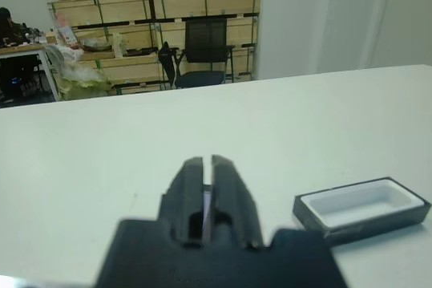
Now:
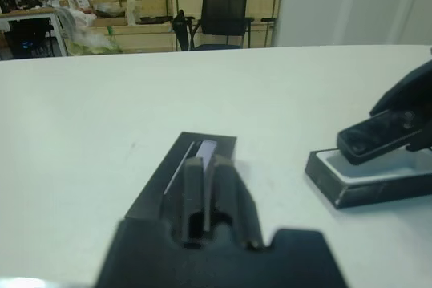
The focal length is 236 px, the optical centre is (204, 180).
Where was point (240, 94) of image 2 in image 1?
[227, 133]
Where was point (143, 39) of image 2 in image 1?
[130, 70]
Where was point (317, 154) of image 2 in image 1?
[301, 198]
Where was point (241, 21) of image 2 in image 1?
[223, 48]
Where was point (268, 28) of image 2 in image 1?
[248, 53]
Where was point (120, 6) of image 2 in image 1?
[107, 40]
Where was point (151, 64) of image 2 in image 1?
[142, 105]
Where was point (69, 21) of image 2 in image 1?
[57, 57]
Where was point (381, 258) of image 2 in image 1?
out of view
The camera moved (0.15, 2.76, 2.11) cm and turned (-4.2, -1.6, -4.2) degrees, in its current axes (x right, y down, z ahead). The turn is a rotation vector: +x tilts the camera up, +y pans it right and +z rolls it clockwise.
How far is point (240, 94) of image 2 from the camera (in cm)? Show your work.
In image 1: (227, 133)
Lens distortion: small
With the camera's turn undone = (227, 133) rotated by (4.2, 1.6, 4.2) degrees = (238, 117)
Disparity in y = 117 - 94 = 23 px
Pixels from centre = 117 - 180 = -63 px
Depth = (focal length * move down - pixels from centre * move ahead) / disparity = (236 * 2.76 - (-63) * 2.11) / 23 = (651.36 - (-132.93)) / 23 = 784.29 / 23 = 34.1 cm
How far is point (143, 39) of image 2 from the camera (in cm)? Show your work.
In image 1: (130, 70)
Lens distortion: small
With the camera's turn undone = (130, 70) rotated by (4.2, 1.6, 4.2) degrees = (144, 44)
Disparity in y = 44 - 39 = 5 px, too small to triangulate
Estimated depth ≈ 201.7 cm
